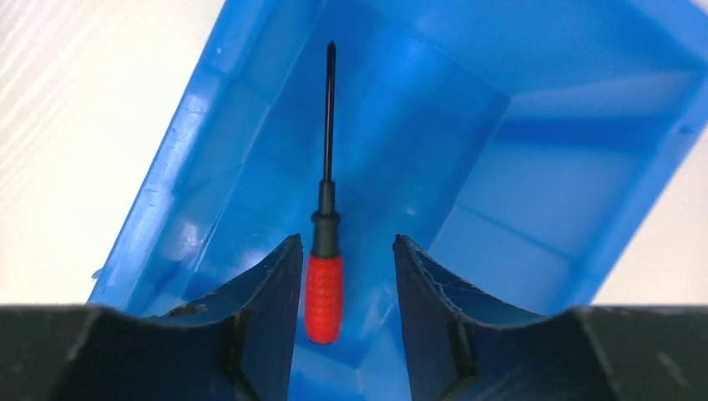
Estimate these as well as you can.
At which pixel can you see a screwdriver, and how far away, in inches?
(324, 292), 7 in
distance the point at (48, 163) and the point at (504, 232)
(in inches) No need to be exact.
Around 10 in.
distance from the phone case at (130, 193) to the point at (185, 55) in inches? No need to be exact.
I don't see the phone case anywhere in the frame.
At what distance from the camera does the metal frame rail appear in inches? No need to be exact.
No metal frame rail in view, so I can't say.
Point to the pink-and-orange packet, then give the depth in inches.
This image doesn't seem to have a pink-and-orange packet in it.
